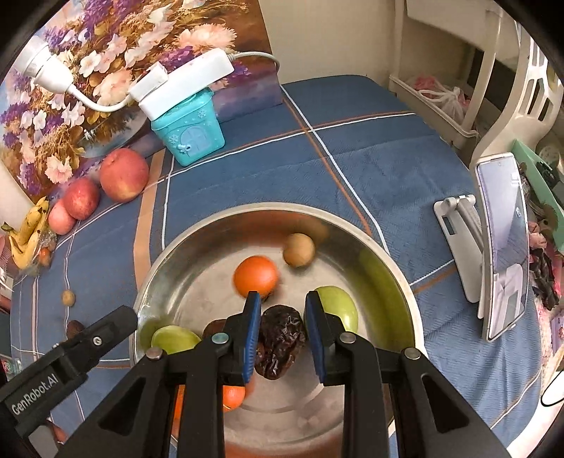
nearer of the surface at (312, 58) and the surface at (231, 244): The surface at (231, 244).
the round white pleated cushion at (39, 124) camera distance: Not visible.
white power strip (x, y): (183, 82)
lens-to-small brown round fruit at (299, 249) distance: 16.5 cm.
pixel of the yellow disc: Not found.
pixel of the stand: (460, 246)
